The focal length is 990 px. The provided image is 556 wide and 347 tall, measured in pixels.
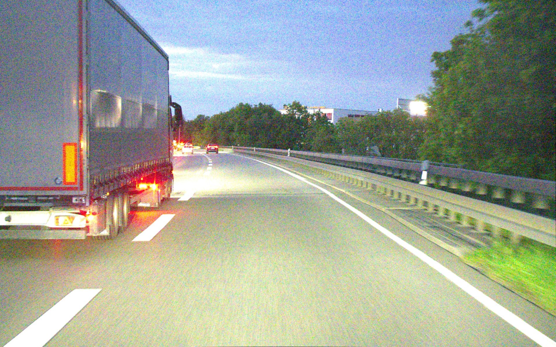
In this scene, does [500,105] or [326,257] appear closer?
[326,257]

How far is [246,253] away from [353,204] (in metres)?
12.2

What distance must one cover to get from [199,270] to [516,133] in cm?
2387

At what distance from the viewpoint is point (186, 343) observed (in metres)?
7.89

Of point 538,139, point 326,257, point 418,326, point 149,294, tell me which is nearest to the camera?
point 418,326

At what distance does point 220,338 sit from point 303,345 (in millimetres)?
727

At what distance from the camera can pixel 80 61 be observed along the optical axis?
12.3 m

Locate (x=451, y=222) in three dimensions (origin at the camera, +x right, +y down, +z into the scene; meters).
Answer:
(3.47, 1.03, 19.63)

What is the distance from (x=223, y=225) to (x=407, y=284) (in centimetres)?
855

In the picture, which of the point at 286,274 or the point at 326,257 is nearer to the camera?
the point at 286,274

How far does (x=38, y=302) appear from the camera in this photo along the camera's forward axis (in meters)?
9.98

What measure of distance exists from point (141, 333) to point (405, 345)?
2193mm

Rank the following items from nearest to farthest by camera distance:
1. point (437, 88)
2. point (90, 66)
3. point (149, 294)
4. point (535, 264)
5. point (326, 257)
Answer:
point (149, 294) → point (535, 264) → point (90, 66) → point (326, 257) → point (437, 88)

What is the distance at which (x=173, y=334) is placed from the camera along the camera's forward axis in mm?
8280

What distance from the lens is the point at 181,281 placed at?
37.6 feet

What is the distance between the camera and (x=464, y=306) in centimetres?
979

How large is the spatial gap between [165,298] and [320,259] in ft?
12.8

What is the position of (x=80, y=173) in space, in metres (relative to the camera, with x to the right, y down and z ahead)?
(-2.43, 0.04, 12.33)

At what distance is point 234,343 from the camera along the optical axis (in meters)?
7.81

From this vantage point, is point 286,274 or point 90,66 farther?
point 90,66

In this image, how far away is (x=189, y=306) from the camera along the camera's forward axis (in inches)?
380

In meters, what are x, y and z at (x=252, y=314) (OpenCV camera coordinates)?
(-0.22, 1.33, 9.22)

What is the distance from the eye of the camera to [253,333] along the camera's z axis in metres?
8.27
